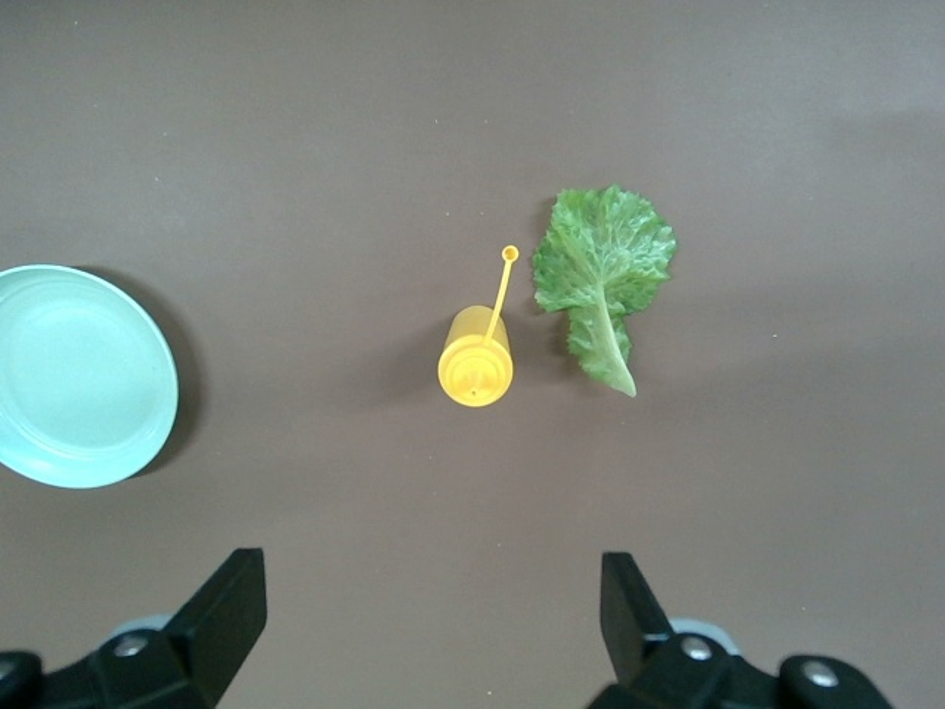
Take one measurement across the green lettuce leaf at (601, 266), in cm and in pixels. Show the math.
True size ≈ 13.8 cm
Edges: (576, 354), (623, 193)
Size in the image = √((623 - 576)² + (354 - 193)²) = 168 px
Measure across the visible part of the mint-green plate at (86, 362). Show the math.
True size ≈ 19.0 cm
Edges: (89, 275), (89, 486)
Size in the image = 486 - 275 = 211 px
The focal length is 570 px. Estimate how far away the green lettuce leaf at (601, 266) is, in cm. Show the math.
Distance = focal length × true size / size in the image = 570 × 13.8 / 168 = 46.8 cm
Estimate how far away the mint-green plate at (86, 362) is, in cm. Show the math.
Distance = focal length × true size / size in the image = 570 × 19.0 / 211 = 51.3 cm
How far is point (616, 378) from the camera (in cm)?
46.3
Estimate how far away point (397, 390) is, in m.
0.51
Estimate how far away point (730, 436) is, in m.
0.52
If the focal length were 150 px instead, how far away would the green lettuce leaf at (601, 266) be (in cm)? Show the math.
Distance = focal length × true size / size in the image = 150 × 13.8 / 168 = 12.3 cm
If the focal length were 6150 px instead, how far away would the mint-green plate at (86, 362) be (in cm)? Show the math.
Distance = focal length × true size / size in the image = 6150 × 19.0 / 211 = 553.8 cm
